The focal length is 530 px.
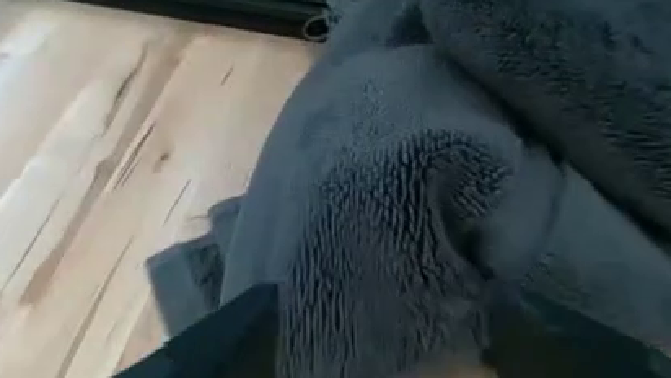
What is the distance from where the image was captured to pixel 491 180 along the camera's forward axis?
0.159 m

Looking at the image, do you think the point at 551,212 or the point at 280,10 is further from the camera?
the point at 280,10

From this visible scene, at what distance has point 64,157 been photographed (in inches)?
12.41

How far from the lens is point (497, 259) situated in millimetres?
164

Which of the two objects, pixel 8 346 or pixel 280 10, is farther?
pixel 280 10

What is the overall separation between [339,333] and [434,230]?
1.86 inches

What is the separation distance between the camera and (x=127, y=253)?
0.273m

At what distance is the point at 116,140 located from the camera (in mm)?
327

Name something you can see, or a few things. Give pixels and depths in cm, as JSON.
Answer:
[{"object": "towel", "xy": [500, 163], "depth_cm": 15.9}]

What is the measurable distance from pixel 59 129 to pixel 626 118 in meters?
0.311

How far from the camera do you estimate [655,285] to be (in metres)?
0.169

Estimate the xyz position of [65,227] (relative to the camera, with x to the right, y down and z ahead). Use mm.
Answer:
(-144, 21, 282)

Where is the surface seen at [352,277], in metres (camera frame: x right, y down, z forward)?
(0.006, 0.029, 0.170)

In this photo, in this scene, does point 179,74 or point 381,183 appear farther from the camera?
point 179,74

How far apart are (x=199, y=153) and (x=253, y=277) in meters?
0.158

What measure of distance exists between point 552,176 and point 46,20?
1.309 ft

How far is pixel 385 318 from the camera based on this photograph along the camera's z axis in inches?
6.76

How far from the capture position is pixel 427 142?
158mm
